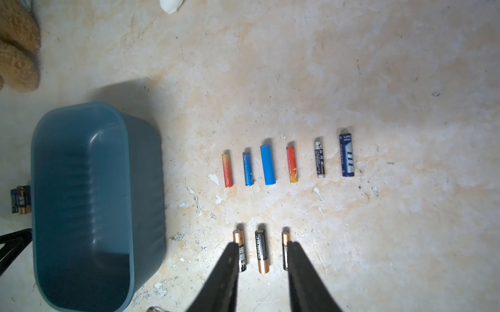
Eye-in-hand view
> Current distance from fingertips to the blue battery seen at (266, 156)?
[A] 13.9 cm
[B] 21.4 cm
A
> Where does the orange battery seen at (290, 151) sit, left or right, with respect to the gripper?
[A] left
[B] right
B
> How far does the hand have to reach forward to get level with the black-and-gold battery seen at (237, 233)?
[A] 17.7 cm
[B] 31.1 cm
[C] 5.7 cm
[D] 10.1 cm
D
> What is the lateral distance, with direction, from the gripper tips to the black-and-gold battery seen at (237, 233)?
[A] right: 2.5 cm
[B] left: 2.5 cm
B
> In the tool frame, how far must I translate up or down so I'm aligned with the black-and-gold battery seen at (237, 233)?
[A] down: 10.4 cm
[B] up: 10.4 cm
A
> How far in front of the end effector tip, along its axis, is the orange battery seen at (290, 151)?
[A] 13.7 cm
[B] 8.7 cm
A
